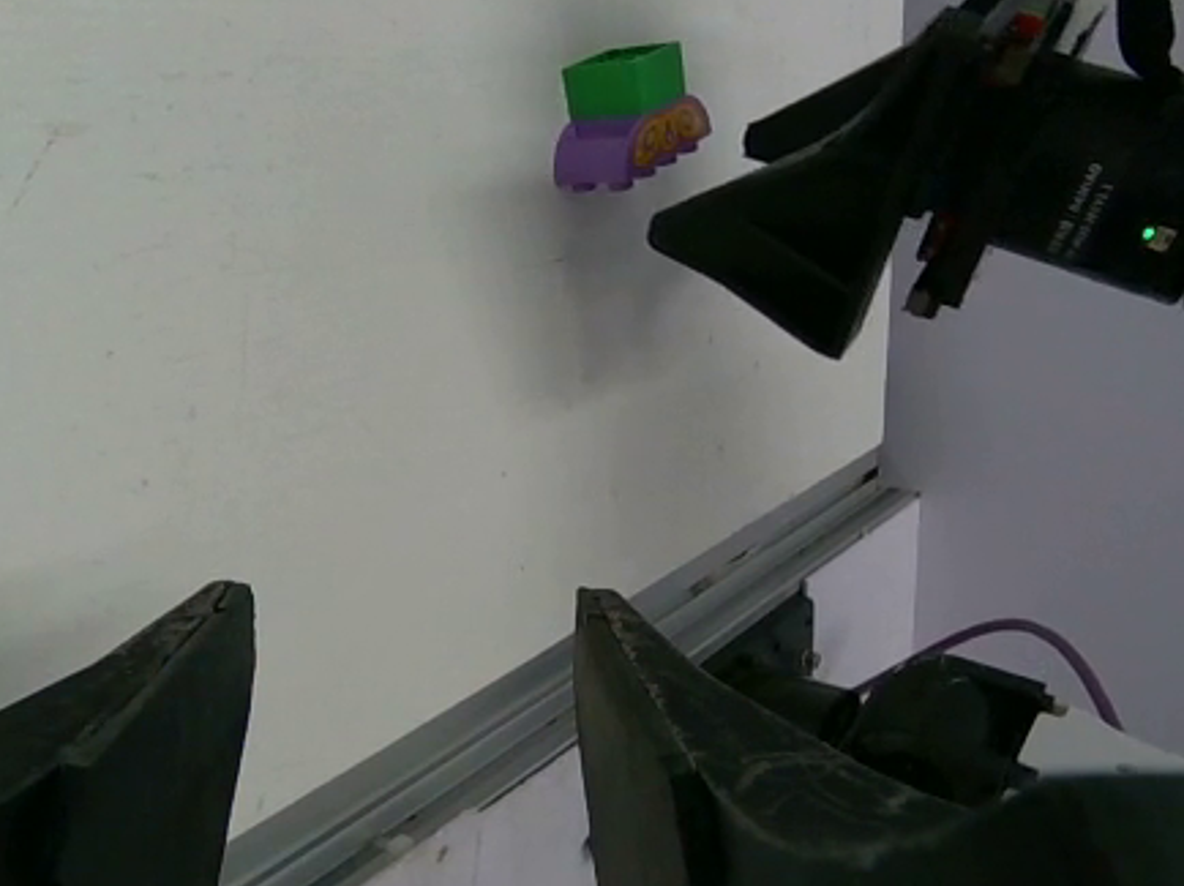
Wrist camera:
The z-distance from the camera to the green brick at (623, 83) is 38.0 centimeters.
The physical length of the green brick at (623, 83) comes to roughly 4.3 centimeters.
